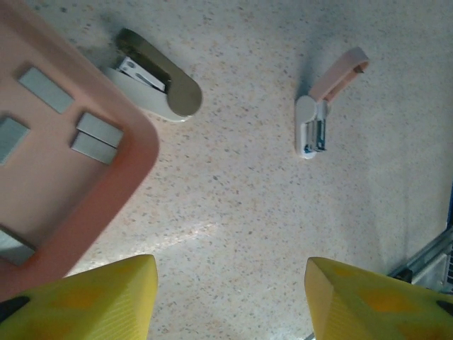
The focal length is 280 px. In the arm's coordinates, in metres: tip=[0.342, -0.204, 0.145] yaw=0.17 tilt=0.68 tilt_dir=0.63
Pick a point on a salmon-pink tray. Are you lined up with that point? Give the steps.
Salmon-pink tray: at (138, 166)
Spot straight below the gripper: (124, 189)
Gap right in the picture ≈ 0.002 m
Gap up in the picture ≈ 0.021 m
Picture right, in the arm's axes = (cos(yaw), sin(yaw)) = (cos(0.17), sin(0.17)) = (0.986, 0.169)
Picture up, in the arm's axes = (-sin(yaw), cos(yaw)) = (-0.169, 0.986)
Move = gap right × picture right + gap up × picture up = 0.002 × (0.986, 0.169) + 0.021 × (-0.169, 0.986) = (-0.002, 0.021) m
Goal = tip + move = (0.342, -0.204) + (-0.002, 0.021) = (0.340, -0.183) m
Length of the move = √((-0.002)² + 0.021²) = 0.021 m
Lined up (within 0.02 m)? 0.021 ≥ 0.02, so no
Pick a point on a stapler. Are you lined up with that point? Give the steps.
Stapler: at (316, 119)
Spot straight below the gripper: (124, 189)
Gap right in the picture ≈ 0.181 m
Gap up in the picture ≈ 0.048 m
Picture right, in the arm's axes = (cos(yaw), sin(yaw)) = (cos(0.17), sin(0.17)) = (0.986, 0.169)
Picture up, in the arm's axes = (-sin(yaw), cos(yaw)) = (-0.169, 0.986)
Move = gap right × picture right + gap up × picture up = 0.181 × (0.986, 0.169) + 0.048 × (-0.169, 0.986) = (0.170, 0.078) m
Goal = tip + move = (0.342, -0.204) + (0.170, 0.078) = (0.512, -0.126) m
Length of the move = √(0.170² + 0.078²) = 0.187 m
Lined up (within 0.02 m)? 0.187 ≥ 0.02, so no
